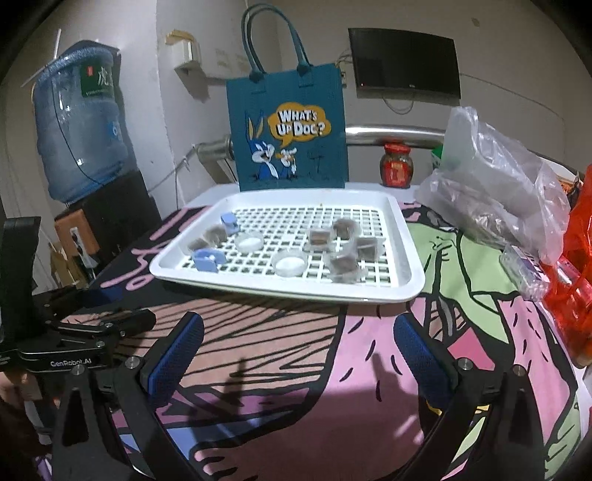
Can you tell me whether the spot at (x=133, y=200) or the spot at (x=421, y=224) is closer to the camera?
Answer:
the spot at (x=421, y=224)
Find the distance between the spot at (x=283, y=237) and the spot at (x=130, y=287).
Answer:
approx. 24.9 centimetres
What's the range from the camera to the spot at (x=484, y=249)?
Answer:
approx. 25.2 centimetres
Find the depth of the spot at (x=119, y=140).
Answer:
approx. 39.2 centimetres
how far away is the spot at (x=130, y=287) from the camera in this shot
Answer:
approx. 27.1 centimetres
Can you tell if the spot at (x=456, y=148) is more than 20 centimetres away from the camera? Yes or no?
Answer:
yes
